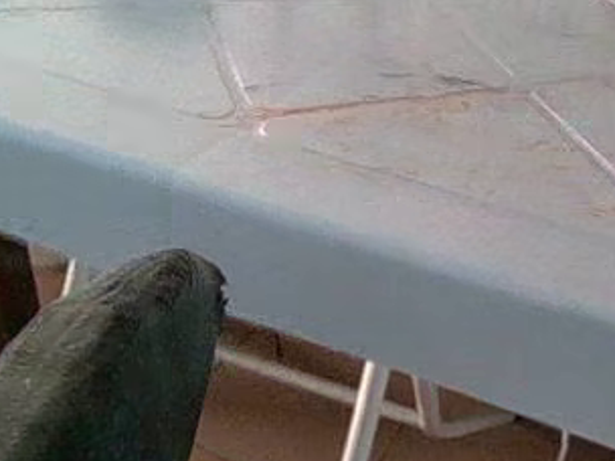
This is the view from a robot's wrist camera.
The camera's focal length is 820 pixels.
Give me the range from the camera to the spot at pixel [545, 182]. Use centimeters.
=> ~24.2cm
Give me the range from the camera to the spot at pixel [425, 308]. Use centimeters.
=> ~21.1cm
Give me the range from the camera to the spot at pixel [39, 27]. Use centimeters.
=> ~31.9cm
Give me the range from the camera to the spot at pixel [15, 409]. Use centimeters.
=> ~6.8cm
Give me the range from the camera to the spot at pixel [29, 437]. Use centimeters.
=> ~6.5cm
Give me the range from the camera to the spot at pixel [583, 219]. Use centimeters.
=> ~22.5cm
